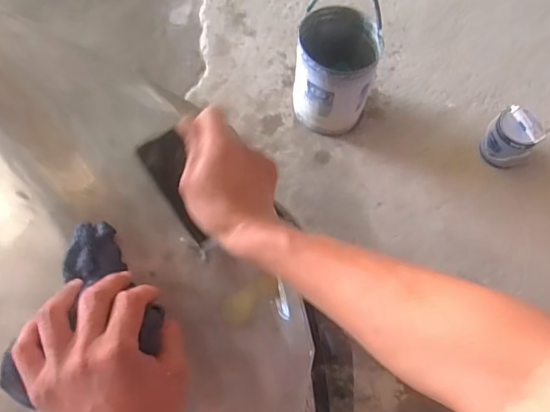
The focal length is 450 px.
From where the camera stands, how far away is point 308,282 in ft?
1.18

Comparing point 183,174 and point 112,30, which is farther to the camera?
point 112,30

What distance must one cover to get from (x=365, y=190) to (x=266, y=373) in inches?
48.81

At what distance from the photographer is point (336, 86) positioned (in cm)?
150.6

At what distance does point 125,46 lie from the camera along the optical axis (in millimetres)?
1997

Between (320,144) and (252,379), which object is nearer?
(252,379)

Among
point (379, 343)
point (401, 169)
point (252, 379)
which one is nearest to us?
point (379, 343)

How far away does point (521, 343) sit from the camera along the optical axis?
0.27 m

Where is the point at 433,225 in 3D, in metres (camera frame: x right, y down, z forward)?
(0.543, 0.067, 1.524)

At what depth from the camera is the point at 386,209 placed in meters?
1.63

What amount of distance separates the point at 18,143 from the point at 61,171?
0.05 metres

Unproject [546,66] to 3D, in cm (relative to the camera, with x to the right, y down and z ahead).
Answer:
(121.9, -62.7, 198.3)

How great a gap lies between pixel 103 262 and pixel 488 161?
5.285 ft

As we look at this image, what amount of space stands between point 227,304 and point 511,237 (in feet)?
4.82

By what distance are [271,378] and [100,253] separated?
0.20 m

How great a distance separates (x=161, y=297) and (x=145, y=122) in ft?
0.69

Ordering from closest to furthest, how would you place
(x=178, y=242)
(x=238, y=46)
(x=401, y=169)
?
1. (x=178, y=242)
2. (x=401, y=169)
3. (x=238, y=46)

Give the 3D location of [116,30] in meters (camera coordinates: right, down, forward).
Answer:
(-0.687, -0.765, 2.063)

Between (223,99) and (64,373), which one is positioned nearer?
(64,373)

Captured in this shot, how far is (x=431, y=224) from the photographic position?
152.8cm

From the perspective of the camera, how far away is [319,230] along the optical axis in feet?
4.97

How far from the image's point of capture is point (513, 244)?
159.1 centimetres

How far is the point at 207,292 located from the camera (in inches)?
17.57
